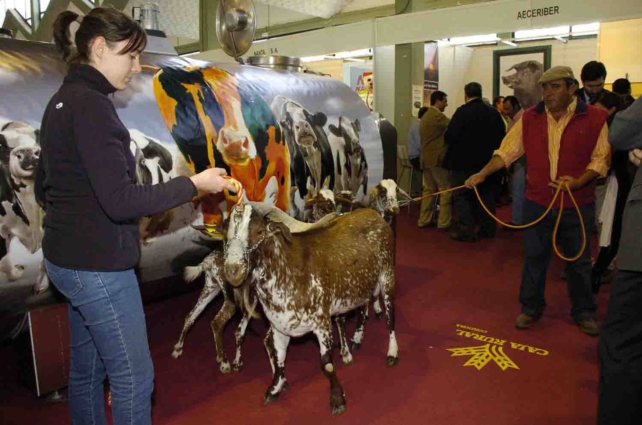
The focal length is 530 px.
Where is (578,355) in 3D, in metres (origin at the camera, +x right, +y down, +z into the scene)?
(1.73, 0.96, 3.58)

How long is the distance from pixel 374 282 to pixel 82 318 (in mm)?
1823

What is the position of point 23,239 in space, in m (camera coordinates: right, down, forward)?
(-1.45, 0.13, 2.61)

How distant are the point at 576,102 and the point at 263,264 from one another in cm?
246

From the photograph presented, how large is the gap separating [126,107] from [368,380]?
2.15 meters

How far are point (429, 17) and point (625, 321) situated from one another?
23.2ft

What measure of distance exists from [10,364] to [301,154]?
2441 millimetres

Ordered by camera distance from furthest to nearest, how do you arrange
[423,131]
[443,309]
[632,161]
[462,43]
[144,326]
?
[462,43] > [423,131] > [443,309] > [632,161] > [144,326]

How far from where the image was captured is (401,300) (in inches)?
188

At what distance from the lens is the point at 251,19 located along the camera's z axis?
4.70 metres

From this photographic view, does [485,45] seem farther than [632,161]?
Yes

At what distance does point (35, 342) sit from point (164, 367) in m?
0.88

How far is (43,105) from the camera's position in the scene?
2.68 metres

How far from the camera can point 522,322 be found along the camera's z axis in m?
4.04

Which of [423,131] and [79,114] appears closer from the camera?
[79,114]

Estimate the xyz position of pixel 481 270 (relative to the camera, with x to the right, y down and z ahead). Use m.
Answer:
(1.72, 0.62, 5.73)

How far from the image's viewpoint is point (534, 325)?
4.12m

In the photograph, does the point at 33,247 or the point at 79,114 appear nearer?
the point at 79,114

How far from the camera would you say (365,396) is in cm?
307

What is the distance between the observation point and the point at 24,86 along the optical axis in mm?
2652

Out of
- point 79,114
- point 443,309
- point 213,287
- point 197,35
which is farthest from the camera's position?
point 197,35

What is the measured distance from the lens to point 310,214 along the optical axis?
405 centimetres

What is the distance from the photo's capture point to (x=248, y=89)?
3.77 meters
